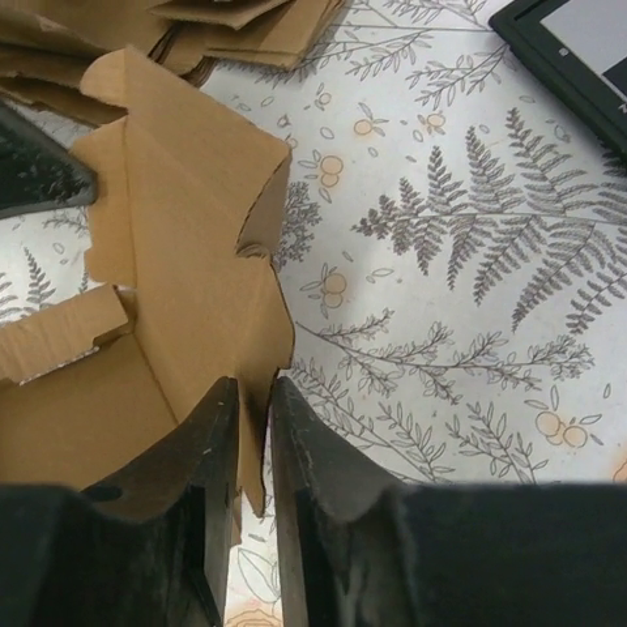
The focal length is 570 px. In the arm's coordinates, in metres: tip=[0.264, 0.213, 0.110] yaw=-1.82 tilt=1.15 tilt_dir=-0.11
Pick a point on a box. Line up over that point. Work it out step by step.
Box: pixel (180, 263)
Where the gripper would land: (253, 389)
Gap right in the picture ~ -0.033 m
Gap up in the picture ~ 0.047 m
Picture right, in the arm's axes = (cos(yaw), sin(yaw)) = (cos(-1.82), sin(-1.82)) = (-0.247, -0.969)
Picture up, in the arm's axes = (-sin(yaw), cos(yaw)) = (0.969, -0.247)
Move = gap right * picture right + gap up * picture up = -0.033 * (-0.247, -0.969) + 0.047 * (0.969, -0.247) = (0.054, 0.020) m
Goal = tip + move = (0.264, 0.213) + (0.054, 0.020) = (0.318, 0.233) m
Length of the move = sqrt(0.054**2 + 0.020**2) = 0.058 m
Lined up before moving (within 0.02 m)? 0.058 >= 0.02, so no
